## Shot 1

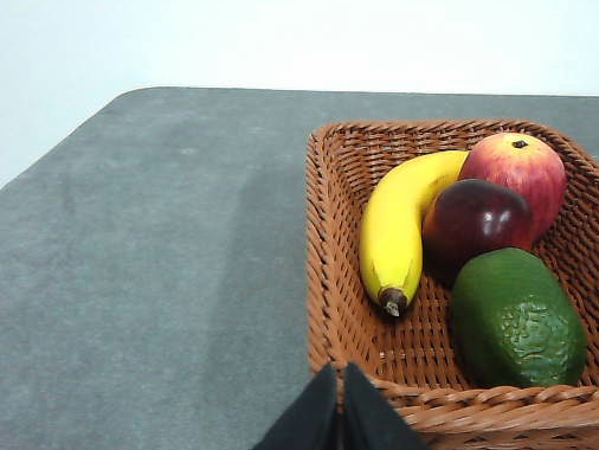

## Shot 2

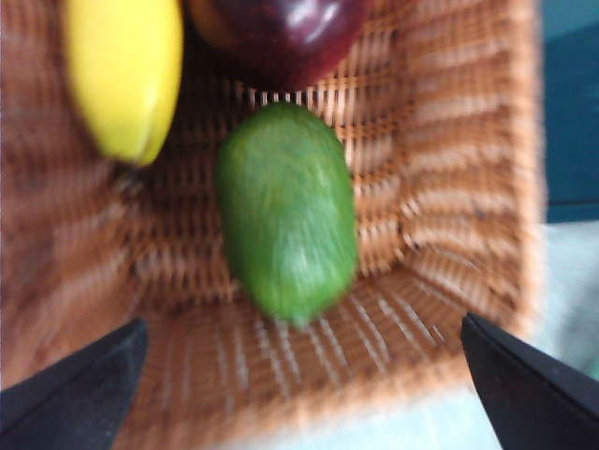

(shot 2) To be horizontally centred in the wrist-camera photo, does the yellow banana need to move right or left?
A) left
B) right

B) right

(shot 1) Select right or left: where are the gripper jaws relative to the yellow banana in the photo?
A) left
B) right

A) left

